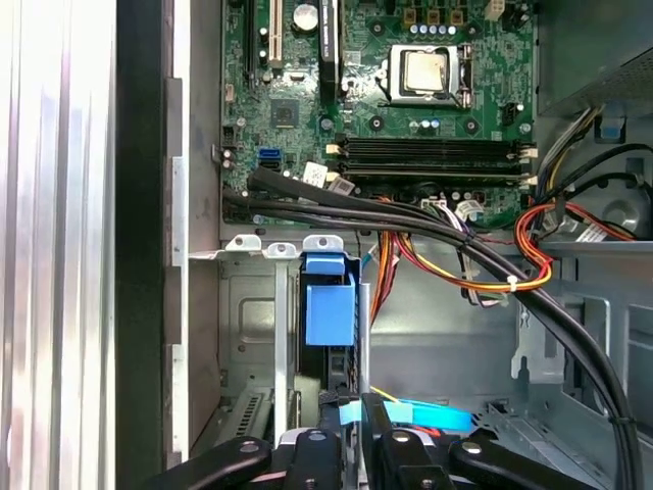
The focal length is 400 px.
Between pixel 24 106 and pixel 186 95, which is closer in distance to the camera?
pixel 186 95

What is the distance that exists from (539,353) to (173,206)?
0.258 meters

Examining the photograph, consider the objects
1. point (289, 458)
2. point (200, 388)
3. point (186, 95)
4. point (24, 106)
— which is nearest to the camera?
point (289, 458)

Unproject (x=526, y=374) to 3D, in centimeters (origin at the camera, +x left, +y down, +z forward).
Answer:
(-14.2, 8.8, 28.4)

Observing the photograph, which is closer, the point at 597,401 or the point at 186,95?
the point at 186,95

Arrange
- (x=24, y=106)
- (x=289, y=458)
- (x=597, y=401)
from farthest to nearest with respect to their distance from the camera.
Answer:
(x=24, y=106) > (x=597, y=401) > (x=289, y=458)

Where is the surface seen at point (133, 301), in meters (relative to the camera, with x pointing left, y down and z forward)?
(0.076, 0.020, 0.158)

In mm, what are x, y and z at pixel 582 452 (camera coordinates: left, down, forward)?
(-167, 133, 261)

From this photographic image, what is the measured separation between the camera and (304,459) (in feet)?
0.325

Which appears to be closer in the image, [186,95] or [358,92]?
[186,95]

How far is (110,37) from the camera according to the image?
0.333 metres

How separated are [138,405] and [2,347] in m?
0.259

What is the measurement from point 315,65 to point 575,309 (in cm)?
29.1

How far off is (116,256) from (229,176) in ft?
0.556

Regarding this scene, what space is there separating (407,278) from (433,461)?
242mm

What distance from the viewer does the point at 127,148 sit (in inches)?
6.16

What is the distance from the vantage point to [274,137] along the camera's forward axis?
12.50 inches

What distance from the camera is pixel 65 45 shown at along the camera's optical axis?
1.085 ft

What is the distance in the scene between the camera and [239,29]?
316 millimetres

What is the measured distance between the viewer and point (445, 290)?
0.341 meters

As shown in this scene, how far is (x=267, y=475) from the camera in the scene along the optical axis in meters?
0.102

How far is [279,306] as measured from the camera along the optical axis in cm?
18.0

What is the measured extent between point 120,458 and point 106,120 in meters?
0.277
